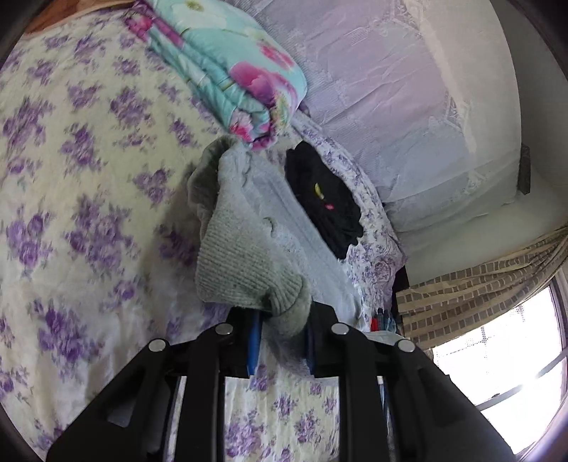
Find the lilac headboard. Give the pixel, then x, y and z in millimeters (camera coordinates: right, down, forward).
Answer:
(391, 107), at (400, -460, 623)

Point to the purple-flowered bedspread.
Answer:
[71,213]

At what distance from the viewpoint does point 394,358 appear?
2.38 inches

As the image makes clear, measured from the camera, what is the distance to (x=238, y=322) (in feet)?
0.277

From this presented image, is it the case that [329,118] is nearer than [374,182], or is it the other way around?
[329,118]

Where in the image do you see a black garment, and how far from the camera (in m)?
(327, 203), 0.496 m

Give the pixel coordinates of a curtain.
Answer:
(479, 284)

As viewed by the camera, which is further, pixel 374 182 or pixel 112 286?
pixel 374 182

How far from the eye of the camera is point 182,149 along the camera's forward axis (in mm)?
259

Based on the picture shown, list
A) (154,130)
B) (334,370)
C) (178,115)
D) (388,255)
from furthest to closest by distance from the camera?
1. (388,255)
2. (178,115)
3. (154,130)
4. (334,370)

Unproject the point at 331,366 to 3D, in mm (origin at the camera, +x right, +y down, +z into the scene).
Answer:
(17, 46, 65)

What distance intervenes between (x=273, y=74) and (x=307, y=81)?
1.025ft

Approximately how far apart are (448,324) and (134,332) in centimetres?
123.4

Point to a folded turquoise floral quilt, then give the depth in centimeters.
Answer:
(231,75), 29.6 centimeters

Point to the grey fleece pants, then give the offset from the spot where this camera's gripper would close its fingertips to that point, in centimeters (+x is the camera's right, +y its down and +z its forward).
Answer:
[256, 249], offset (-1.1, -2.8, -3.4)

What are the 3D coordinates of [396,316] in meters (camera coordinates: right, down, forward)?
(0.562, 0.401, 0.905)

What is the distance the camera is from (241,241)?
0.097m

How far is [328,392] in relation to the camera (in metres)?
0.343

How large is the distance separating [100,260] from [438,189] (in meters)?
1.127

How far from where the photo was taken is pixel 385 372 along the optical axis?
0.061 metres

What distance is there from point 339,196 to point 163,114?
0.472 meters

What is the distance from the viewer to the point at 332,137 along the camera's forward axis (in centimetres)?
75.7

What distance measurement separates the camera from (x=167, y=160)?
23.4 cm
